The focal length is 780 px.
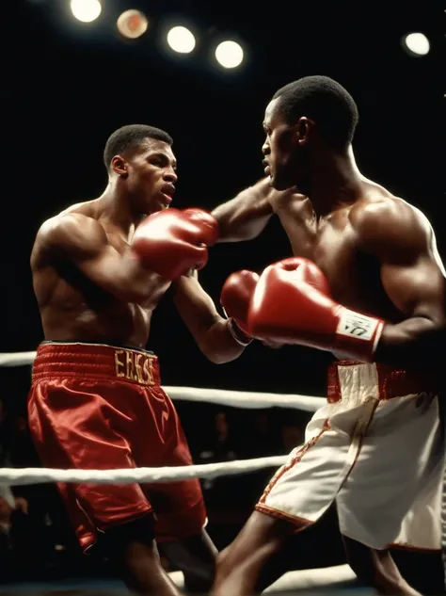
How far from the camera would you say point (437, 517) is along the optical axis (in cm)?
170

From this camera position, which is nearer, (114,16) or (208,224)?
(208,224)

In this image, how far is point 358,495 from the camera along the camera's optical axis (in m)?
1.57

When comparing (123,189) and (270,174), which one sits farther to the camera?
(123,189)

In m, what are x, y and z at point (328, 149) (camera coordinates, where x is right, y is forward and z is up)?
(0.23, 1.73, 0.33)

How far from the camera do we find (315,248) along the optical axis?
5.66 feet

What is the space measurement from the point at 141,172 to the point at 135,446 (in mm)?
793

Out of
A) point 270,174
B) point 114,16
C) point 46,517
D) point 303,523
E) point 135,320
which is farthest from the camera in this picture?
point 114,16

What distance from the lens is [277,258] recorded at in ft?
19.0

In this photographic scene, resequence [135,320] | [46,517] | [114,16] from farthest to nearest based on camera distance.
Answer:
[114,16], [46,517], [135,320]

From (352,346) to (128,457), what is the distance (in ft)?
2.37

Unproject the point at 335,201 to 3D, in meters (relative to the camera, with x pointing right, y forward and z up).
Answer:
(0.24, 1.71, 0.21)

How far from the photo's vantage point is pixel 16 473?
1.70m

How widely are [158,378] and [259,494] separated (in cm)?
211

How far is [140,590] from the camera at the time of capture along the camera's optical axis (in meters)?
1.82

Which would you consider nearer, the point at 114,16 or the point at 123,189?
the point at 123,189

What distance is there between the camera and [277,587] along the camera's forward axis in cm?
211

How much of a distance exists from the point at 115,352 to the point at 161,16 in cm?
296

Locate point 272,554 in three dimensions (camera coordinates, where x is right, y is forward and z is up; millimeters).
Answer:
(92, 1460, -476)

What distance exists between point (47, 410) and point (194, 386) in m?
3.58

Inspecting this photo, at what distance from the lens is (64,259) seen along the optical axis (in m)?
2.06

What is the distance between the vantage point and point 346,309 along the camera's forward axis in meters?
1.50

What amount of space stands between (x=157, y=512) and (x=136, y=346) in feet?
1.48
